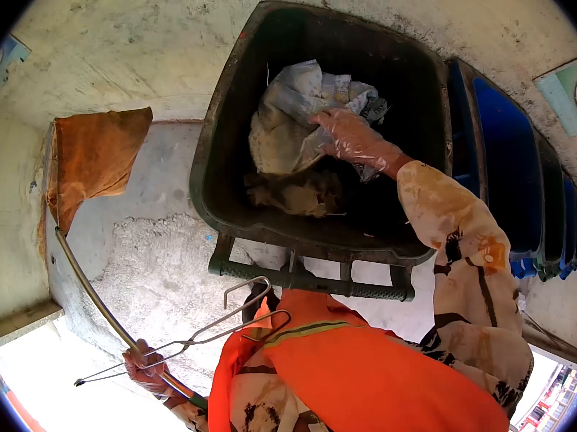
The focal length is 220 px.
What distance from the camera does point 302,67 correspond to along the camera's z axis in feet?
1.951

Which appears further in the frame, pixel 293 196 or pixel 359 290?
pixel 293 196

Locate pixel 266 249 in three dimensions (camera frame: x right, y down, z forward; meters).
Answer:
(-0.141, 0.216, 1.424)

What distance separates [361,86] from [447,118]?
1.115 ft

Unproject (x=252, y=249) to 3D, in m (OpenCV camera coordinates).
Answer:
(-0.236, 0.221, 1.433)

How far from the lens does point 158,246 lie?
1.368m

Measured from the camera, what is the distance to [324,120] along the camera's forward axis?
371 millimetres

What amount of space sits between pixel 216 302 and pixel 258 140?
3.831 feet

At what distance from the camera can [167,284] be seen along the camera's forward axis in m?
1.358

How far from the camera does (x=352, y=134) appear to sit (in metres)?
0.341

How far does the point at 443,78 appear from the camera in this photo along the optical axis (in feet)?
1.374

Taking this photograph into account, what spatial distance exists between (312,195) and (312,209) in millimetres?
60

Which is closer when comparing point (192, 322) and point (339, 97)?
point (339, 97)

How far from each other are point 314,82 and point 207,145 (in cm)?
42.7

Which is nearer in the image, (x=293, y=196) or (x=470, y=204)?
(x=470, y=204)

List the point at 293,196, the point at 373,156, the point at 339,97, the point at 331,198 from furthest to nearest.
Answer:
the point at 331,198, the point at 293,196, the point at 339,97, the point at 373,156

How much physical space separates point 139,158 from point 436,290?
177.2 centimetres

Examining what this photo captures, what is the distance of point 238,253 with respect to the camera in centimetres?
141.3

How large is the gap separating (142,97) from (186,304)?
54.04 inches

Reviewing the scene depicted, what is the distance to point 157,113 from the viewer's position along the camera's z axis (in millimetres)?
1161

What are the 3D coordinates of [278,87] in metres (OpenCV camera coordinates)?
(-0.035, -0.424, 0.643)

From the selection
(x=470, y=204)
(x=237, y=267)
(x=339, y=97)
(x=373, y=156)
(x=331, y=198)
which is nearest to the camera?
(x=470, y=204)

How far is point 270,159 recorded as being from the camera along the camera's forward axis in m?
0.640
